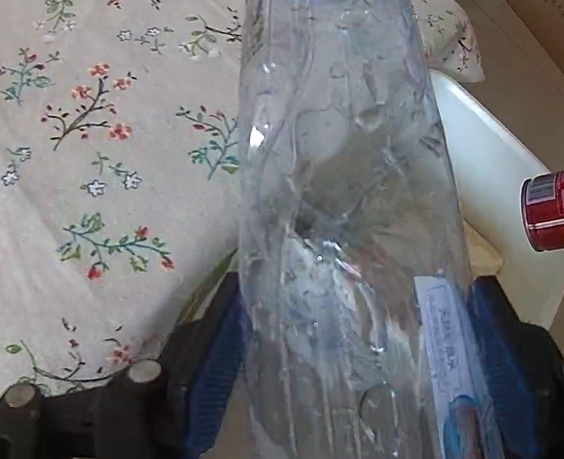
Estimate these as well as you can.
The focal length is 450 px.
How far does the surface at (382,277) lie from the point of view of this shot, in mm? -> 105 millimetres
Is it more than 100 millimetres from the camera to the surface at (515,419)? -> No
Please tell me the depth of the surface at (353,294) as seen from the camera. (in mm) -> 103 millimetres
